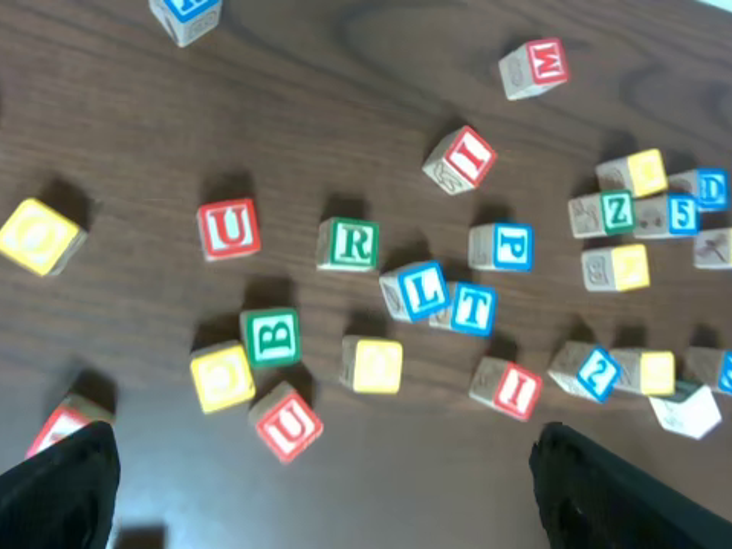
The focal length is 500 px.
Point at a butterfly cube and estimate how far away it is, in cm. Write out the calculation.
Position in the image: (462, 159)
Edges: (439, 186), (481, 139)
Apparent size = √((481 - 439)² + (186 - 139)²) = 63 px
Physical size ≈ 4.0 cm
Distance from the camera = focal length × physical size / apparent size = 500 × 4.0 / 63 = 31.7 cm
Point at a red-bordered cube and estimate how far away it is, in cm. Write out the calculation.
Position in the image: (228, 219)
Edges: (201, 234), (257, 224)
Apparent size = √((257 - 201)² + (234 - 224)²) = 57 px
Physical size ≈ 3.1 cm
Distance from the camera = focal length × physical size / apparent size = 500 × 3.1 / 57 = 27.2 cm
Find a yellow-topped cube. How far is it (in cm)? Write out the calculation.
Position in the image: (37, 239)
Edges: (21, 265), (56, 213)
Apparent size = √((56 - 21)² + (265 - 213)²) = 63 px
Physical size ≈ 3.1 cm
Distance from the camera = focal length × physical size / apparent size = 500 × 3.1 / 63 = 24.6 cm
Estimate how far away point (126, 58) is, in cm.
29.0
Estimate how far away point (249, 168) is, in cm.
31.0
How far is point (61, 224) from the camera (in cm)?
25.2
